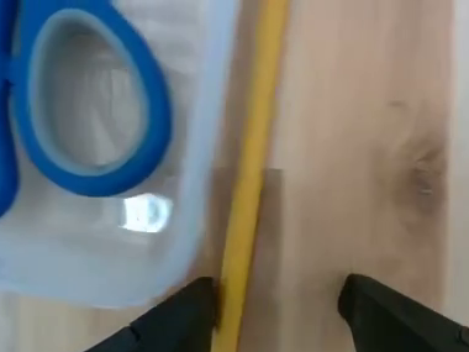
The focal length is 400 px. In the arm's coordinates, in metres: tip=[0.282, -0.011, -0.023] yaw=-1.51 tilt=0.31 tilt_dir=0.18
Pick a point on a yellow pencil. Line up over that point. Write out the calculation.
Yellow pencil: pixel (248, 199)
Going straight down, the gripper lands at: (285, 295)
Error right in the image ≈ -0.008 m
Error up in the image ≈ 0.026 m
Image right, in the arm's axes = (cos(yaw), sin(yaw)) = (cos(-1.51), sin(-1.51)) = (0.061, -0.998)
Image up, in the arm's axes = (-sin(yaw), cos(yaw)) = (0.998, 0.061)
Move = error right × image right + error up × image up = -0.008 × (0.061, -0.998) + 0.026 × (0.998, 0.061) = (0.025, 0.010) m
New position = tip + move = (0.282, -0.011) + (0.025, 0.010) = (0.307, -0.001) m
Length of the move = √(0.025² + 0.010²) = 0.027 m
Lined up already (within 0.02 m)? 0.027 ≥ 0.02, so no
